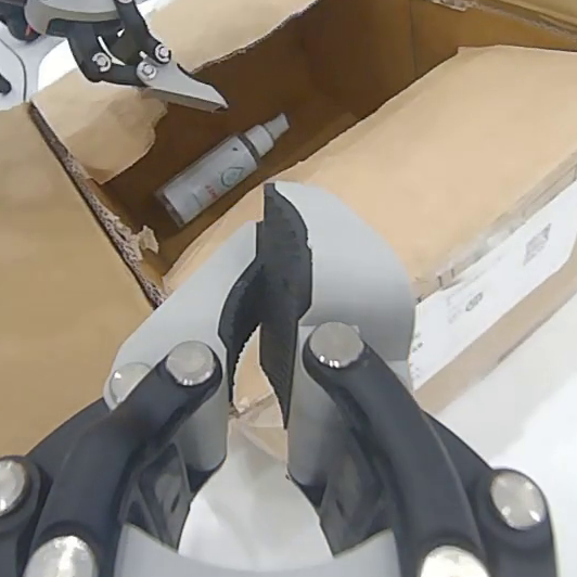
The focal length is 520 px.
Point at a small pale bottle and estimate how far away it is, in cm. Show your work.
Position in the image: (217, 175)
Endpoints: (167, 212), (286, 118)
Apparent size = √((286 - 167)² + (212 - 118)²) = 152 px
Real size ≈ 12.1 cm
Depth = focal length · real size / apparent size = 520 · 12.1 / 152 = 41.4 cm
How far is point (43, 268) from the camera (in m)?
0.232
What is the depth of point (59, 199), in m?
0.264
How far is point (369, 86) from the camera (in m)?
0.396
